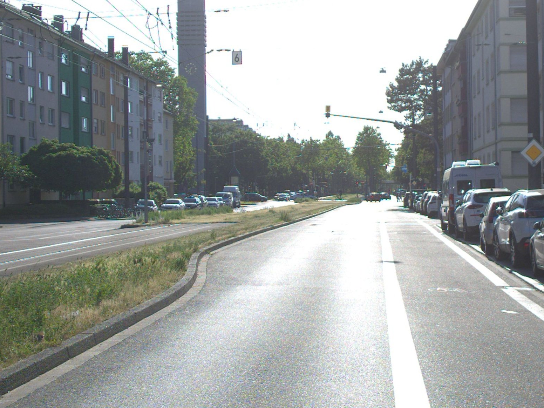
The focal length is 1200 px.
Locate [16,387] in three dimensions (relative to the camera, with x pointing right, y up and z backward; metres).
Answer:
(-1.88, -1.34, -8.84)

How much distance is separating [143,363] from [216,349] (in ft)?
4.02

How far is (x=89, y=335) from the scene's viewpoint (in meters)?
11.7

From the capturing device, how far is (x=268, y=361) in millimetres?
10940

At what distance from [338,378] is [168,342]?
265 centimetres

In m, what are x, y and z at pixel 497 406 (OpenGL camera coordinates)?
(1.67, -1.49, -8.92)

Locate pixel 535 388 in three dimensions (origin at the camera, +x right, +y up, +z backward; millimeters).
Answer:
(2133, -1487, -9715)

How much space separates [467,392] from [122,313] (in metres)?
5.21

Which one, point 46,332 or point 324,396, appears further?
point 46,332

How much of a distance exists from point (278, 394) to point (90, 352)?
2.50 meters

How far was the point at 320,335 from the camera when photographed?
13.0m

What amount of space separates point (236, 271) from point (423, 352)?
437 inches

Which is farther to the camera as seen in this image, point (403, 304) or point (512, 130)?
point (512, 130)

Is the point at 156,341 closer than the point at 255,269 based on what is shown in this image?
Yes

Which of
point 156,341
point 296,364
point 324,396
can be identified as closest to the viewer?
point 324,396

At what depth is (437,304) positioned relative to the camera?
17.3 m

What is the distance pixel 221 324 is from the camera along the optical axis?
45.5 feet

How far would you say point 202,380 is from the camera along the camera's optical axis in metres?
9.79

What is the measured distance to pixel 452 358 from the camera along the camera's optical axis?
11484 mm

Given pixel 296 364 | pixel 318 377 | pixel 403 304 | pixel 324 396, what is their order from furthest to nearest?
pixel 403 304
pixel 296 364
pixel 318 377
pixel 324 396

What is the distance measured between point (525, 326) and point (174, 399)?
6717 millimetres

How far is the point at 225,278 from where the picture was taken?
68.2 ft

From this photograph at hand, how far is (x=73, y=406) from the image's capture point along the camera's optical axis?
847 centimetres
